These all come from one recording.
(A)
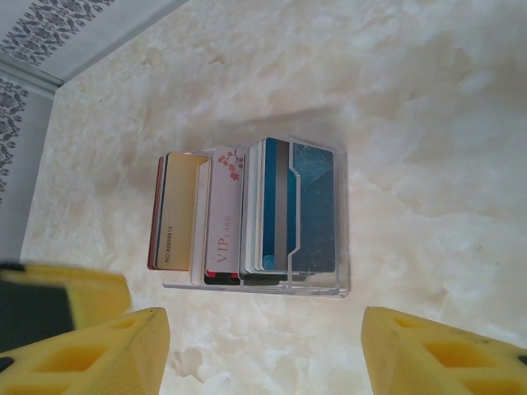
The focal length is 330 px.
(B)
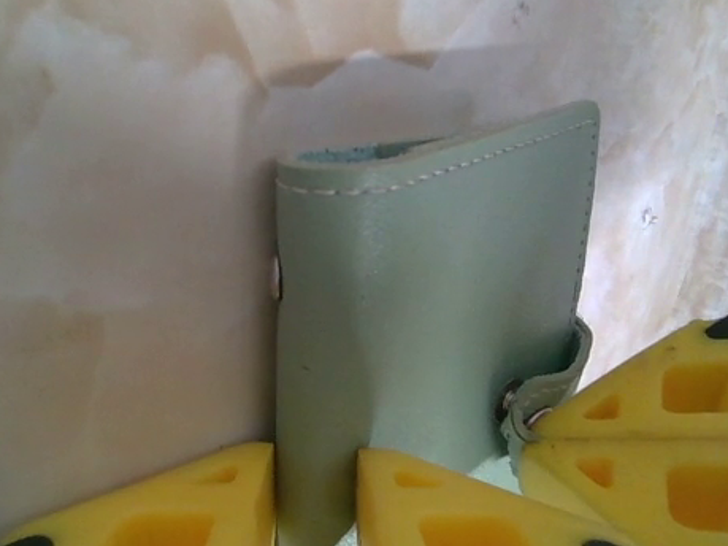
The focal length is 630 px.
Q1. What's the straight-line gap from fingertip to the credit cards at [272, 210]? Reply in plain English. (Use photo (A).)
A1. The distance separating the credit cards at [272, 210] from the fingertips is 11 cm.

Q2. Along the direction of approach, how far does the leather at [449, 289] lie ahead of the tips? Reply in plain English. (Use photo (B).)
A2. The approach-axis offset between the TCP and the leather at [449, 289] is 1 cm.

